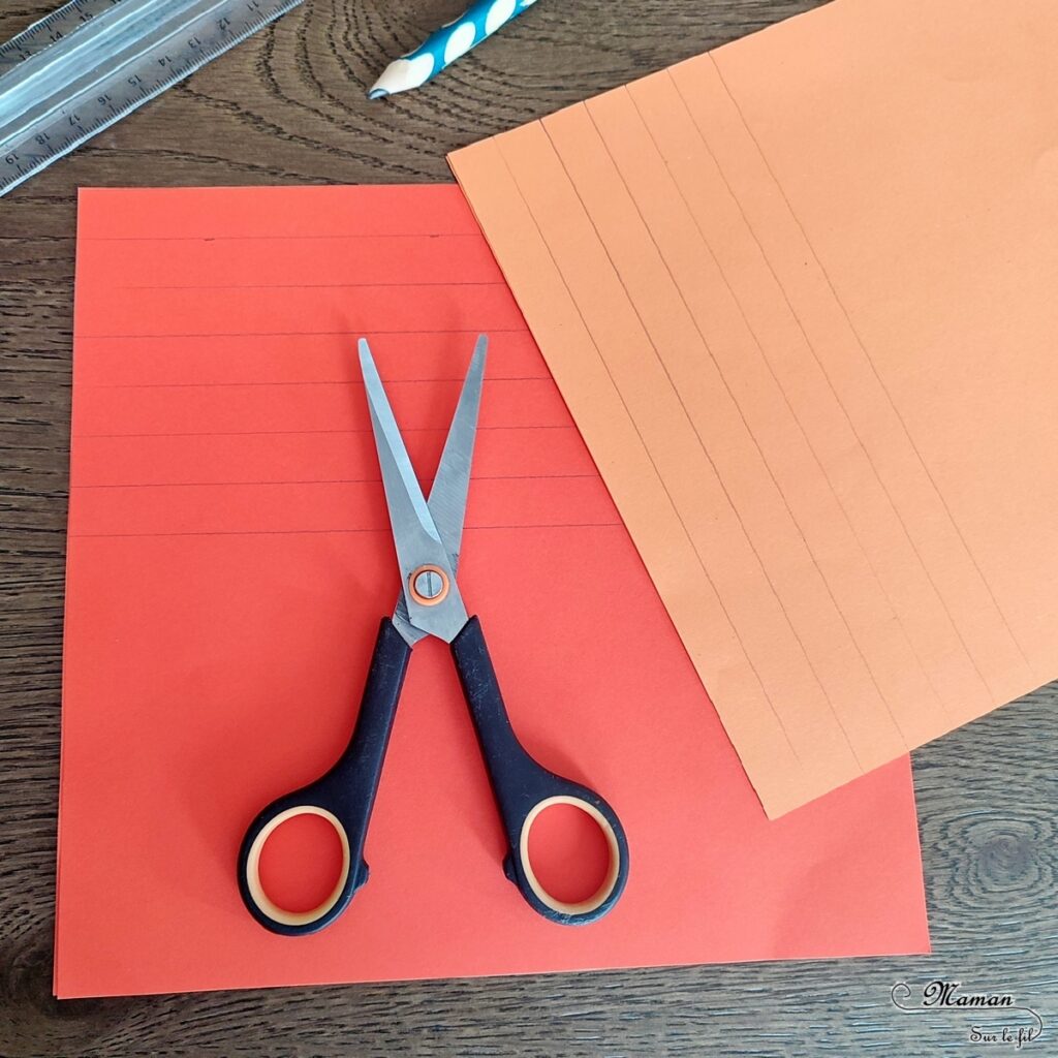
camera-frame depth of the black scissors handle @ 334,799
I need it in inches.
12 inches from the camera.

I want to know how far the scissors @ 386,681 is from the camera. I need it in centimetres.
Roughly 32 centimetres from the viewpoint.

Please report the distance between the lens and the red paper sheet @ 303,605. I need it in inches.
About 13 inches.

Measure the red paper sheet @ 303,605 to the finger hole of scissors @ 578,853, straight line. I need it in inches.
Around 4 inches, point to point.

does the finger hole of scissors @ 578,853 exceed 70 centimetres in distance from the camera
No

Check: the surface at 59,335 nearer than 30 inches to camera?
Yes

